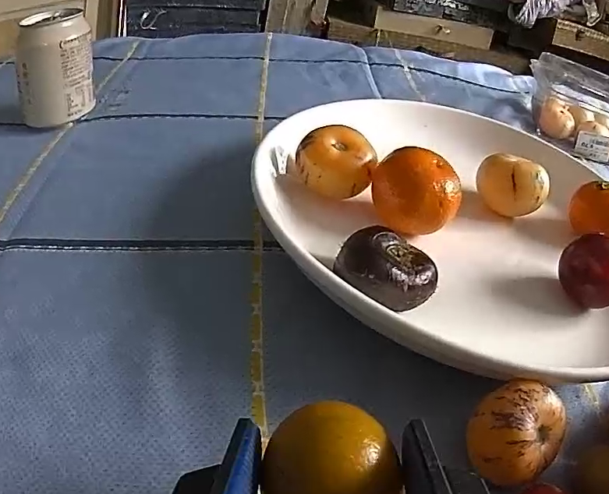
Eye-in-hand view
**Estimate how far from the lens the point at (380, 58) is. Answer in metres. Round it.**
Roughly 0.54 metres.

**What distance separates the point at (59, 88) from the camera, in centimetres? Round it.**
The depth is 32 centimetres.

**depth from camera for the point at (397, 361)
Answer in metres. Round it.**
That's 0.20 metres.

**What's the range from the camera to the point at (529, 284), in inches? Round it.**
Maybe 9 inches.

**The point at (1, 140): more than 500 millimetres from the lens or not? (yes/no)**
No

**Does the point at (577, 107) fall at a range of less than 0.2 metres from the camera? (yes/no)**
No

